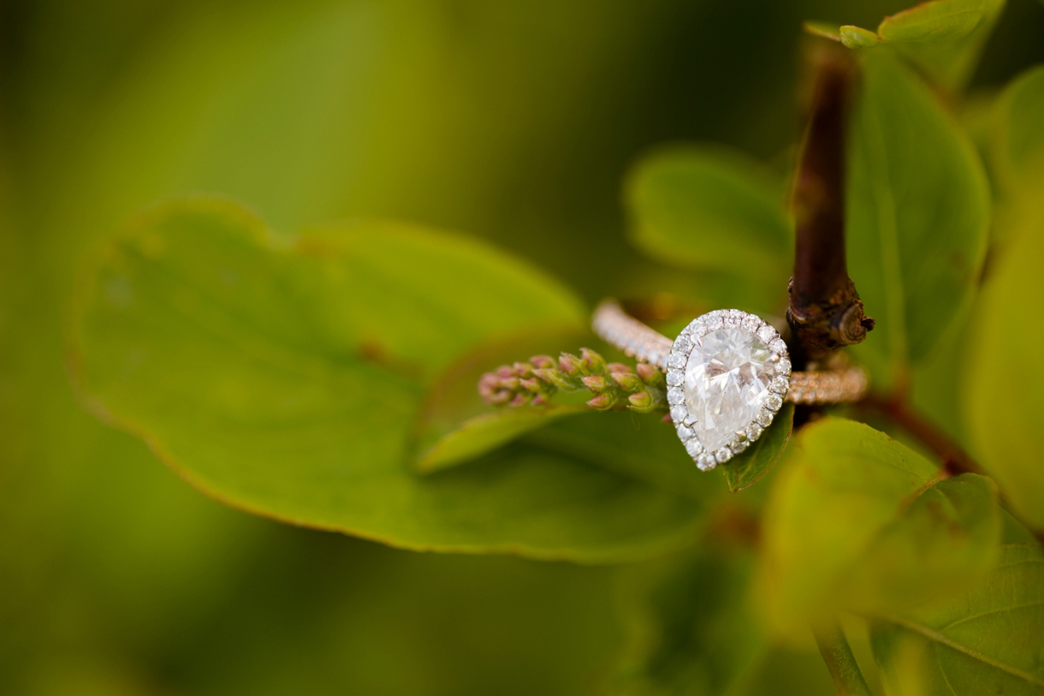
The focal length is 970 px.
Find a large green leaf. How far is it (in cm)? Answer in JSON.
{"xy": [338, 383], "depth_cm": 8.6}
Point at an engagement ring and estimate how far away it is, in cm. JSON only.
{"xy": [724, 377], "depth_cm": 6.5}
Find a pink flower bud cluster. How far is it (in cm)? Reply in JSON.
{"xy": [574, 379], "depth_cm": 6.4}
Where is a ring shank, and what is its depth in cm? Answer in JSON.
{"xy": [662, 346], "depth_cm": 7.3}
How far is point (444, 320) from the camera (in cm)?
9.2
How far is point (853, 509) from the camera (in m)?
0.053
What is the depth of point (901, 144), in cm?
7.9
